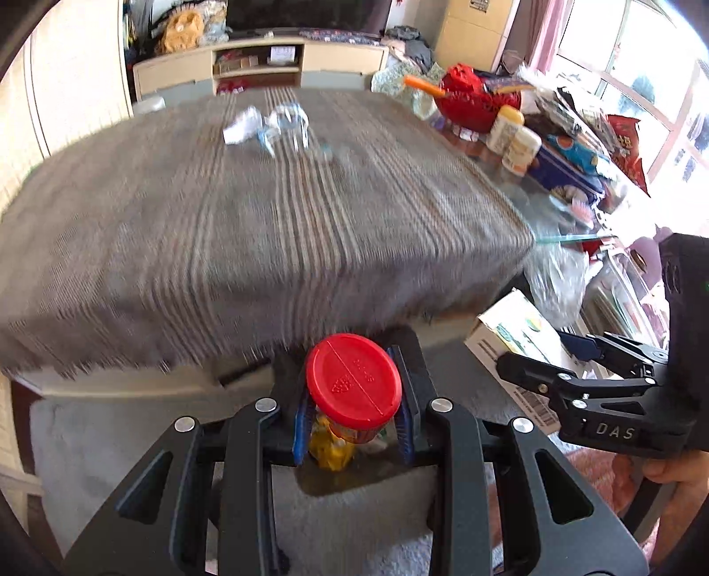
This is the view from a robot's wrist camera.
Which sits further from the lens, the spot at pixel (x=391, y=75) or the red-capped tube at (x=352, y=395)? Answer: My answer is the spot at pixel (x=391, y=75).
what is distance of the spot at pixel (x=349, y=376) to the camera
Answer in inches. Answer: The camera is 3.1 in from the spot at pixel (x=349, y=376).
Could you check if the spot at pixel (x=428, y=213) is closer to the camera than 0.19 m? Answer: no
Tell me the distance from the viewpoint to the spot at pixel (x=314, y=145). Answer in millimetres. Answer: I'd say 324 mm.
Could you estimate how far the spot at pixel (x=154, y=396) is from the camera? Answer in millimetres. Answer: I'd say 408 mm.
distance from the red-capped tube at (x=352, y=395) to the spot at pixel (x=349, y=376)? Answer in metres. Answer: Somewhere around 0.006 m.
